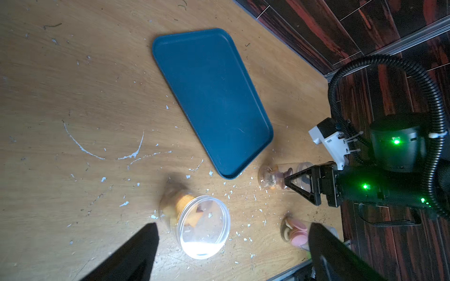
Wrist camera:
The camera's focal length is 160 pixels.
Operator: How far forward, along the gripper's axis, is the blue tray @ (199, 61) from the tips of the jaws, in inches? Answer in a sentence.
Robot: Along the tool axis, the blue tray @ (199, 61) sits beyond the tool tip by 13.3 in.
Operator: Calculate the gripper-frame translation, excluding approach, that aligns the gripper with the blue tray @ (199, 61). Measure in inches. Answer in a sentence.
Robot: Relative to where the gripper currently aims, the blue tray @ (199, 61) lies 2.8 in left and 3.2 in up.
